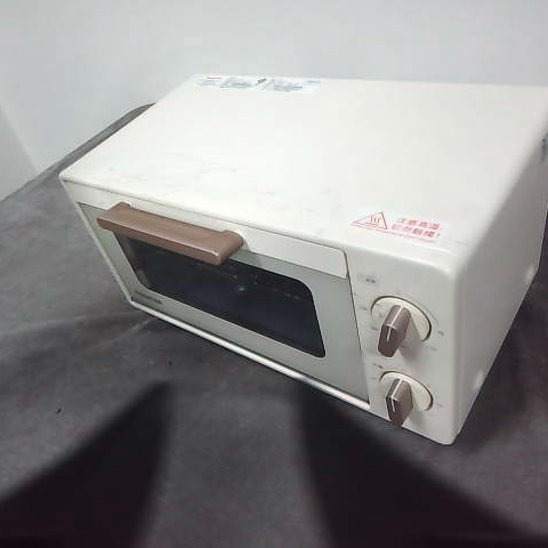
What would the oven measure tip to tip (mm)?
It's 387 millimeters long.

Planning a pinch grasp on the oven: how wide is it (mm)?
269 millimeters or so.

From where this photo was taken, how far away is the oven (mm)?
I'd say 312 millimeters.

